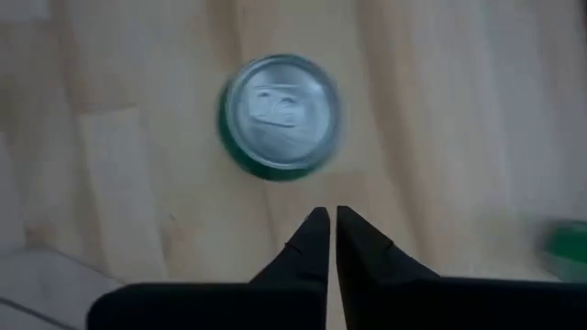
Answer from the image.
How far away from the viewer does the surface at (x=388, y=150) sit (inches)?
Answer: 10.9 inches
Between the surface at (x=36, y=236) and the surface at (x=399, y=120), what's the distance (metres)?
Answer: 0.314 metres
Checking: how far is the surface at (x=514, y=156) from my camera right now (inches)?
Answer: 11.9 inches
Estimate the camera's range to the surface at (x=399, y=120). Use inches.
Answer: 11.0 inches
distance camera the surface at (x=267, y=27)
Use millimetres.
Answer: 259 millimetres
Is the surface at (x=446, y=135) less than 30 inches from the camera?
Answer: yes
